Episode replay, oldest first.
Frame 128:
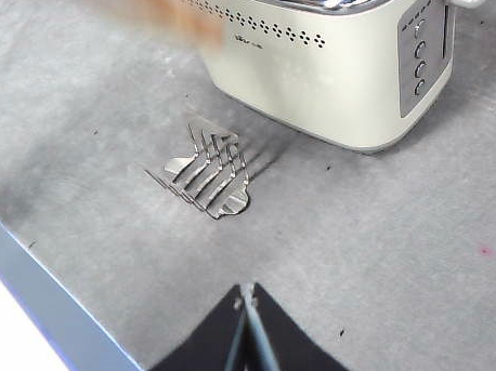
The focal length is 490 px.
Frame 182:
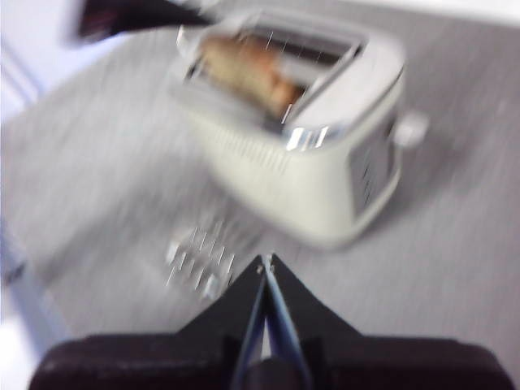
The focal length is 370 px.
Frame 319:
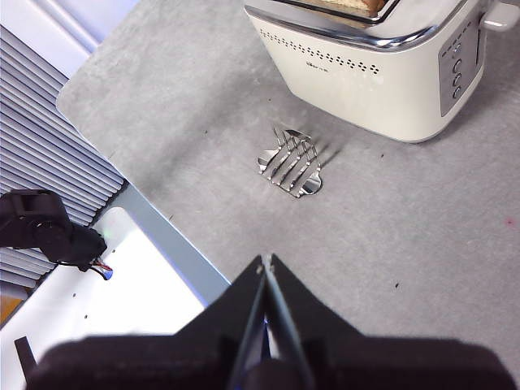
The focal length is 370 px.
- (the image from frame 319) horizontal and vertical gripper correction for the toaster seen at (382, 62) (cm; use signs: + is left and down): (-11, -6)
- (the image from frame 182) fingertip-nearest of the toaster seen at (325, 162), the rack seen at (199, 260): toaster
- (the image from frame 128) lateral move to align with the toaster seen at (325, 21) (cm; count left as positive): -6
